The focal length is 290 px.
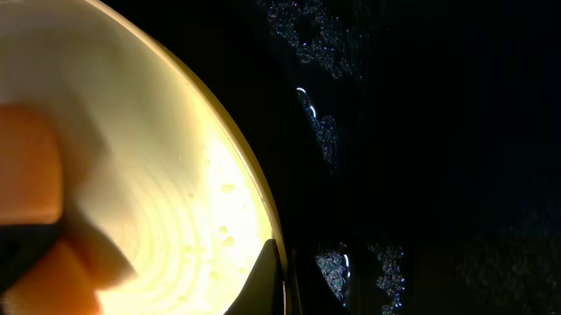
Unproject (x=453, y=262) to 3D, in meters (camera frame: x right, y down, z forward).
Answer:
(0.053, 0.033, 0.086)

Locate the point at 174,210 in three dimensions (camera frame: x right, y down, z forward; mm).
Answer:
(-39, 20, 107)

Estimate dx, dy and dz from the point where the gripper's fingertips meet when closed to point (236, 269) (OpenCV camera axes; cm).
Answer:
(-1.6, 0.8, 1.3)

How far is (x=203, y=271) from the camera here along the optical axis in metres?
0.112

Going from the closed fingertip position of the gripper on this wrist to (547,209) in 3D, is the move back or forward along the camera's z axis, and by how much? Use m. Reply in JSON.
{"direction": "back", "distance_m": 0.021}

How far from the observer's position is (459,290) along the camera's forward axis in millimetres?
88

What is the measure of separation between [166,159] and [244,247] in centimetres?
4.2

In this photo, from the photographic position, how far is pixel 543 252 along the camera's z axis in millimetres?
78

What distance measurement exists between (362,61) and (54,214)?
0.132m

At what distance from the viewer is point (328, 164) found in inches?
3.39

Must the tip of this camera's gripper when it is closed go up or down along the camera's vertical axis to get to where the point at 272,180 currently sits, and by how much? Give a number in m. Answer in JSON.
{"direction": "up", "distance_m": 0.027}

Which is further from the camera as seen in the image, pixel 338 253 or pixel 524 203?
pixel 338 253

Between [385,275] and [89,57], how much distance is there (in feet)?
0.406

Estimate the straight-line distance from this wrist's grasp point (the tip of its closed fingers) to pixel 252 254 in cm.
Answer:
1.3

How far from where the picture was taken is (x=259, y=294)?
0.209 feet

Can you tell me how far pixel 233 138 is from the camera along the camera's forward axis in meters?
0.092

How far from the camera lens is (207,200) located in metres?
0.102

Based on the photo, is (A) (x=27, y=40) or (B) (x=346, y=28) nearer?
(B) (x=346, y=28)

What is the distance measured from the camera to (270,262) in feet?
0.255

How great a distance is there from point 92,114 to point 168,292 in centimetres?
7.9

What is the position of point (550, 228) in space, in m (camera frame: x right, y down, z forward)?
(0.073, 0.019, 0.076)

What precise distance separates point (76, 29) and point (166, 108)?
40 millimetres

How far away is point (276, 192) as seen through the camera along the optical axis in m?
0.094

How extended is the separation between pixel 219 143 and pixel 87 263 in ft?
0.293
